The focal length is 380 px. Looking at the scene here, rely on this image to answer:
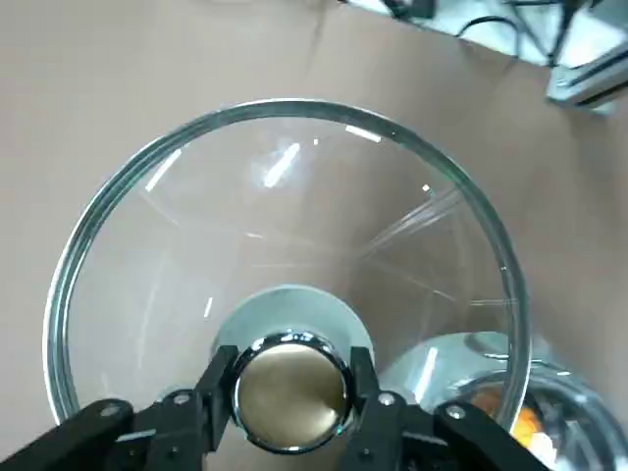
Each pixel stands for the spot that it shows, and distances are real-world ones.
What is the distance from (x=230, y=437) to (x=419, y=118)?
0.46 meters

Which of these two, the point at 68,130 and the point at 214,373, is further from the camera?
the point at 68,130

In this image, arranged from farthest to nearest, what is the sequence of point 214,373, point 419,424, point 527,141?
point 527,141 > point 214,373 > point 419,424

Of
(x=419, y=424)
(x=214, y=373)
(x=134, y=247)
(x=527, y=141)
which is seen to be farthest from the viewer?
(x=527, y=141)

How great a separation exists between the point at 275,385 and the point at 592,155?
0.53 meters

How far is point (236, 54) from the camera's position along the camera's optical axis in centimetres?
46.3

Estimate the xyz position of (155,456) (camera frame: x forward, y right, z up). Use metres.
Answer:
(0.077, -0.033, -0.044)

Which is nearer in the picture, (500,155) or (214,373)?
(214,373)

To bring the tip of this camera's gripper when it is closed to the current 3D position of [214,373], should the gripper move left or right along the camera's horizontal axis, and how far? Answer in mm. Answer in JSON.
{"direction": "left", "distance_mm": 25}

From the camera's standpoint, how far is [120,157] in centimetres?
45.9

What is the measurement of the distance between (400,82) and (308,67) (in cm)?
11.6

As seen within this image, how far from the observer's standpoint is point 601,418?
37.0 centimetres

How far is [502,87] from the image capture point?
474mm

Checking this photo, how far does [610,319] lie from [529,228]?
6.30 inches

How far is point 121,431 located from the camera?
0.10 metres

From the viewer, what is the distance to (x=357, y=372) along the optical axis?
0.12 metres

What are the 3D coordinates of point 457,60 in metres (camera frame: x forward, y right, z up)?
(0.472, 0.178, 0.226)

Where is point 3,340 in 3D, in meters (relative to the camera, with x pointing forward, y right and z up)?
(0.455, -0.376, -0.121)

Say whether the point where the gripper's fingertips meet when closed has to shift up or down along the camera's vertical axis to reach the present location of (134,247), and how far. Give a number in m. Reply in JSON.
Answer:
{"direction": "up", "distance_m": 0.046}

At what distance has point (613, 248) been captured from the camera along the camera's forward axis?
48.3 cm

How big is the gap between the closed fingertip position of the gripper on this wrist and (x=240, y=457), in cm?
39.1

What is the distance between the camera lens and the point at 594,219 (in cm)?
48.1

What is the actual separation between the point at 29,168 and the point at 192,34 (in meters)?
0.25

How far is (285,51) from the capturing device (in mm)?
465

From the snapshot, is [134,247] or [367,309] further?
[367,309]

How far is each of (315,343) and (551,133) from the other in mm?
489

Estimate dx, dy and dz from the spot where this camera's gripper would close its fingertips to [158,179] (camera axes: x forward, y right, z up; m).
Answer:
(0.057, -0.080, 0.085)
